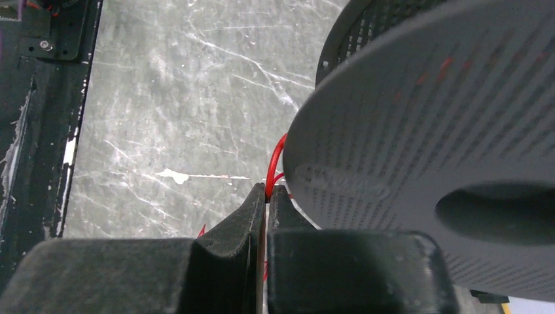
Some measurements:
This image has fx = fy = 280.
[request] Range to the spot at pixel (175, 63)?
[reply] 38.7 centimeters
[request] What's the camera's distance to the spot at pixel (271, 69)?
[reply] 40.0 centimeters
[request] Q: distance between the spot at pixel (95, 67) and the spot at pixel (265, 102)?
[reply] 23.0 centimeters
